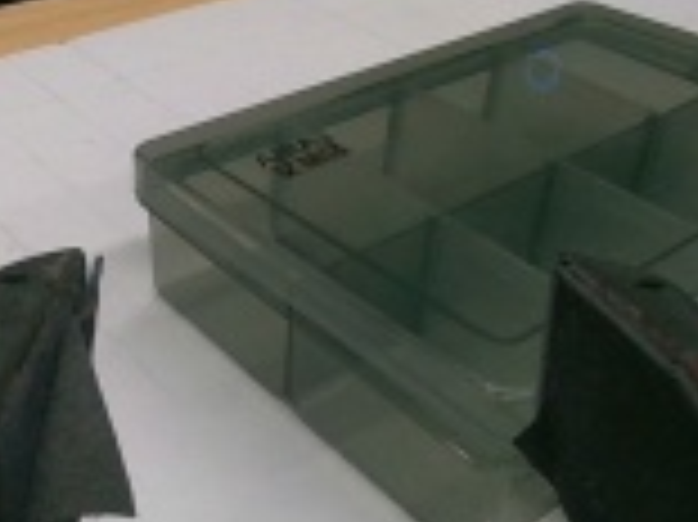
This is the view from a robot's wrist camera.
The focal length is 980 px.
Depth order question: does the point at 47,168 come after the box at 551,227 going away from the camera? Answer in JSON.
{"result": true}
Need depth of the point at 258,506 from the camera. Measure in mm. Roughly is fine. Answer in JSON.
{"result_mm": 223}
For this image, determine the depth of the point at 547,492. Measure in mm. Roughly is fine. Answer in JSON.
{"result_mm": 220}
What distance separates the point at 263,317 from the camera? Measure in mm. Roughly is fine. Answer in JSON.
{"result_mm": 246}
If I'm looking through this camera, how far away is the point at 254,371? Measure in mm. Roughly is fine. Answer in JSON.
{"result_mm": 257}
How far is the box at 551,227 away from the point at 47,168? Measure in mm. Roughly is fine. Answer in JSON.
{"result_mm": 172}
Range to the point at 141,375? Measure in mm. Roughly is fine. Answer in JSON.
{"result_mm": 255}
